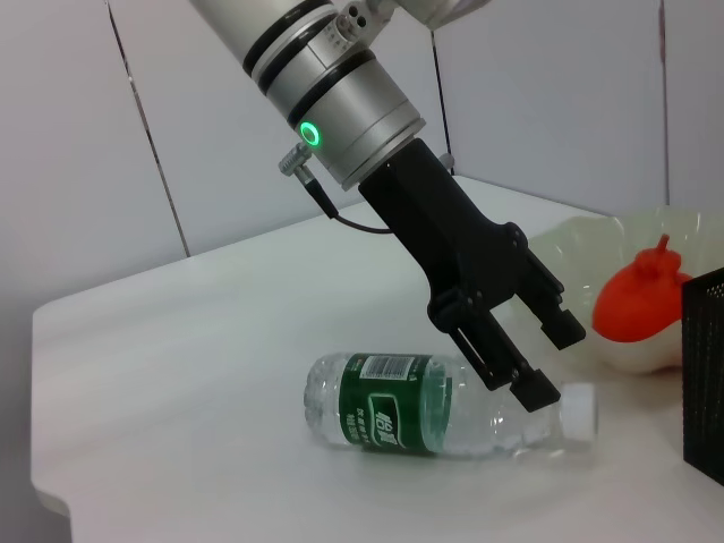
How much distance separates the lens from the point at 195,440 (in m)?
0.508

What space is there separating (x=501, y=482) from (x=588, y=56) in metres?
0.479

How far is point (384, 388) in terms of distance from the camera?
1.384ft

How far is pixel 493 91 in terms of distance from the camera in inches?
34.32

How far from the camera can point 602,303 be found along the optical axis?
1.620 feet

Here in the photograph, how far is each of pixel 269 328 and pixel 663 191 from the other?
0.405 meters

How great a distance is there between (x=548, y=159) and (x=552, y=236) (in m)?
0.247

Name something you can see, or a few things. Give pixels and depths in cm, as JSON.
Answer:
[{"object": "fruit plate", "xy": [588, 243], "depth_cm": 59.6}, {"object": "bottle", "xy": [418, 407], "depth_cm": 41.1}, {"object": "pen holder", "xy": [707, 373], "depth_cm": 34.9}, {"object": "orange", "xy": [639, 305], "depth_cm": 46.4}]

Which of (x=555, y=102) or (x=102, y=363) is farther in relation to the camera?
(x=555, y=102)

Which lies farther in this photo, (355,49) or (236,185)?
(236,185)

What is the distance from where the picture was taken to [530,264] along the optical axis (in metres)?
0.362

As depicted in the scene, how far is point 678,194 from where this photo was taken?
0.656m

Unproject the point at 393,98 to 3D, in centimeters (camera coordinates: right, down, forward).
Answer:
(1.6, -8.6, 34.2)

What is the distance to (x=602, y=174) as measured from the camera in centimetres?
74.1

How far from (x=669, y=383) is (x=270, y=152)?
612 mm

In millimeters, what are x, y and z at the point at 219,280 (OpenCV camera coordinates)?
(-166, 11, 802)

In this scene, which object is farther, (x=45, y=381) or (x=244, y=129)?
(x=244, y=129)

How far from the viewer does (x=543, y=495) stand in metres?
0.387
